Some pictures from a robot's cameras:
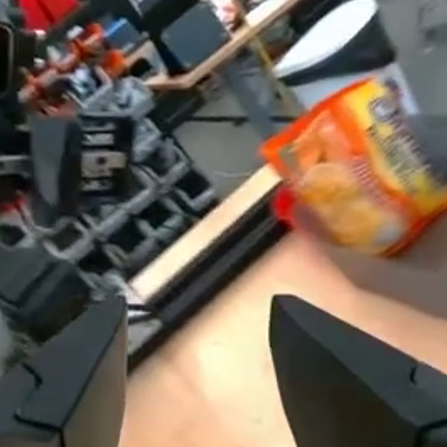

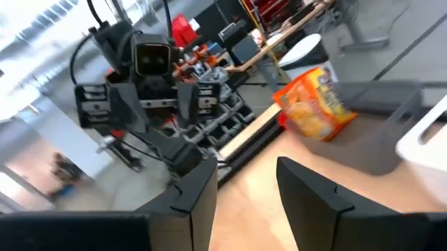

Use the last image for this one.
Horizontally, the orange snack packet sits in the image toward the right.
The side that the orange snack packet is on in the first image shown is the right.
